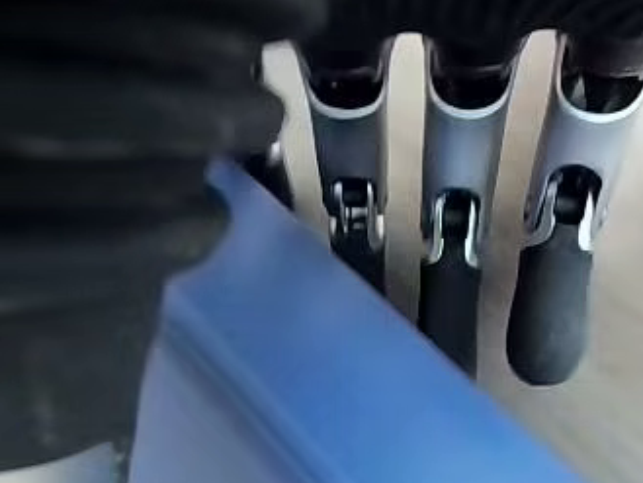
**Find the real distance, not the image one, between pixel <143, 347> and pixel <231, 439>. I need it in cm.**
3.9 centimetres

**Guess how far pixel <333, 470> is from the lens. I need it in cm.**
8.1 centimetres

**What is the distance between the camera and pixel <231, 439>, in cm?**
9.5 centimetres

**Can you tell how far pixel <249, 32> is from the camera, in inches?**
2.4 inches

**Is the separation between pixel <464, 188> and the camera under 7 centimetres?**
no

